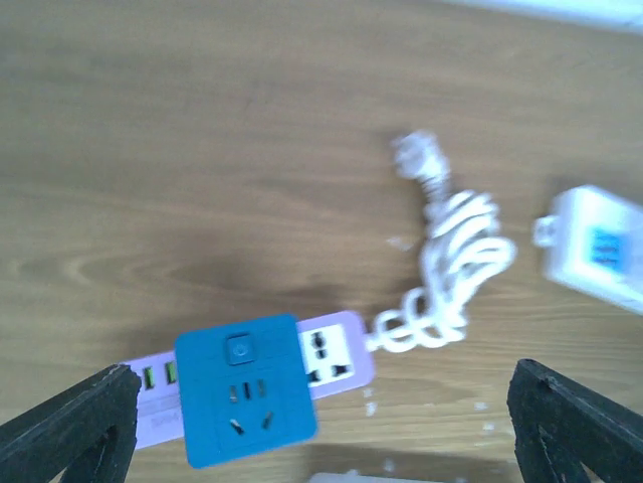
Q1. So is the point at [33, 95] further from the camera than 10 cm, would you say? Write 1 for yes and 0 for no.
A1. 1

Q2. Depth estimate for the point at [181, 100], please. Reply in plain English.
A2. The camera is 31.2 cm from the point at [181, 100].

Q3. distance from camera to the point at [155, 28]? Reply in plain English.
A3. Depth: 32.4 cm.

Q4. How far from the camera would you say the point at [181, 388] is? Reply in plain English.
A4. Roughly 17.5 cm from the viewpoint.

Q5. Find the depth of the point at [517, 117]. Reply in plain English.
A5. The camera is 36.9 cm from the point at [517, 117].

